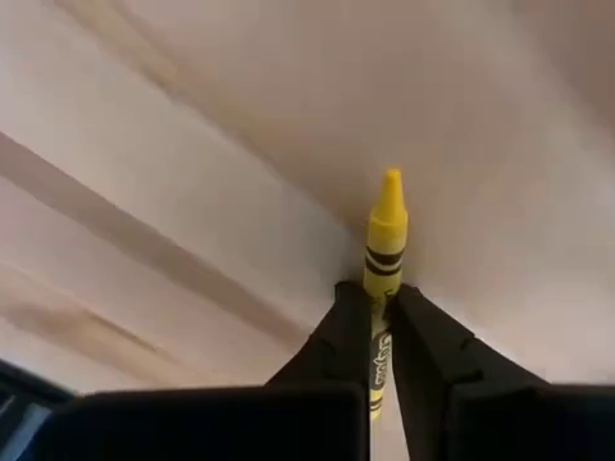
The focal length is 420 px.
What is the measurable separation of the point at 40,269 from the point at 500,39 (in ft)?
0.430

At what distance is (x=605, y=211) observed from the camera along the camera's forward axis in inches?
3.33

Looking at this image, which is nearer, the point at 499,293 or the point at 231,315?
the point at 499,293

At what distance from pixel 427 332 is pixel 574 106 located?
0.051 metres

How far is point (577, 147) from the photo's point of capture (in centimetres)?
7.8

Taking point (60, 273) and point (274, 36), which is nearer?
point (274, 36)

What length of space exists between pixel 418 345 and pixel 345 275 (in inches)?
1.50

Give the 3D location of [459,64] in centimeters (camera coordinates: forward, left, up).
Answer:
(7.3, -2.8, 3.0)

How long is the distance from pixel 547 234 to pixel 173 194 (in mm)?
88

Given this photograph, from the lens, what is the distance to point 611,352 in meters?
0.110

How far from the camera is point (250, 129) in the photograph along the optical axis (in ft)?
0.290

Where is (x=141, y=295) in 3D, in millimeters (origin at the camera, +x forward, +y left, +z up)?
(127, 48, -19)

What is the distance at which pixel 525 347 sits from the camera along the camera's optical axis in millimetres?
114

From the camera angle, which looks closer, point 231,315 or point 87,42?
point 87,42

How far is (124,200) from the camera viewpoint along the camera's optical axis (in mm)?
105

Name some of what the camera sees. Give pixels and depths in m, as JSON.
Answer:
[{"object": "yellow crayon", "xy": [382, 237], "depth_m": 0.091}]

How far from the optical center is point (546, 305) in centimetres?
10.3

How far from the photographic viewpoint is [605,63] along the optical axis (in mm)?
68
